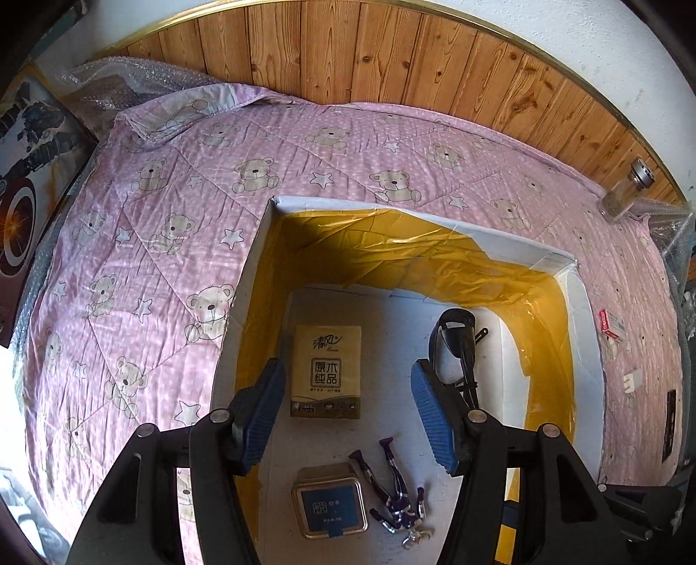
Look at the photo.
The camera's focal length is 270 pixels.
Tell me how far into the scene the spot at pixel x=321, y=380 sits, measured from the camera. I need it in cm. 19.4cm.
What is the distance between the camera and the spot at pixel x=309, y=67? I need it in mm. 330mm.
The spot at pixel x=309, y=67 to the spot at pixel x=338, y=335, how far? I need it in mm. 441mm.
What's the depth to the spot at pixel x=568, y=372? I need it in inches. 5.7in.
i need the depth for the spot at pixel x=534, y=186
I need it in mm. 363mm.
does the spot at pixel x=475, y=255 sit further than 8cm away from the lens Yes.
